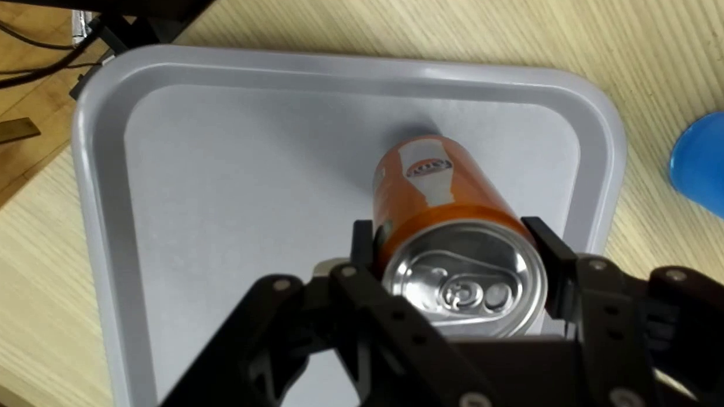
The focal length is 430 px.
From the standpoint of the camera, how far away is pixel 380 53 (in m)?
0.235

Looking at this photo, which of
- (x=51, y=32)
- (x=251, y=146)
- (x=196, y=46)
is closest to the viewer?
(x=196, y=46)

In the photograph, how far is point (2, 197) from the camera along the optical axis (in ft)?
3.509

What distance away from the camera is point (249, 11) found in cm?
22.4

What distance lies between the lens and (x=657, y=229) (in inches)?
11.00

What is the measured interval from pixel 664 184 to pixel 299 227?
0.233 m

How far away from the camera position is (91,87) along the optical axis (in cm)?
22.7

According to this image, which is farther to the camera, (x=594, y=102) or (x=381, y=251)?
(x=594, y=102)

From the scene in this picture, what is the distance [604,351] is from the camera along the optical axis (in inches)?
3.30

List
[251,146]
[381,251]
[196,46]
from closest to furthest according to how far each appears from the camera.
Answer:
[381,251]
[196,46]
[251,146]

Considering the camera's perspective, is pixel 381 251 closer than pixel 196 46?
Yes

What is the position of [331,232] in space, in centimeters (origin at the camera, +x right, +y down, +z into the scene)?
(-1.9, 1.8, 26.8)

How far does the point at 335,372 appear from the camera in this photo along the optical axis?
1.003ft

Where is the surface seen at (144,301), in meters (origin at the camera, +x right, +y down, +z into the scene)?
(-0.140, 0.063, 0.278)

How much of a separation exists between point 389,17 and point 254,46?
7.5 centimetres

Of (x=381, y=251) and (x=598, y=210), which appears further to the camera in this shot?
(x=598, y=210)

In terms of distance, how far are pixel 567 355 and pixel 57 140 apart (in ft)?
4.016

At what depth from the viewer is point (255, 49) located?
0.233 metres

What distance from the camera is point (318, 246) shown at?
0.889 ft

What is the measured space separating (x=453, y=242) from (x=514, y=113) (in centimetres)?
14.8

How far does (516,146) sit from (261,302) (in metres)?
0.196

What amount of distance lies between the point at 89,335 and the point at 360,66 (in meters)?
0.244

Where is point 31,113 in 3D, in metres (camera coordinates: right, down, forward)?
(-0.767, -0.209, 1.006)
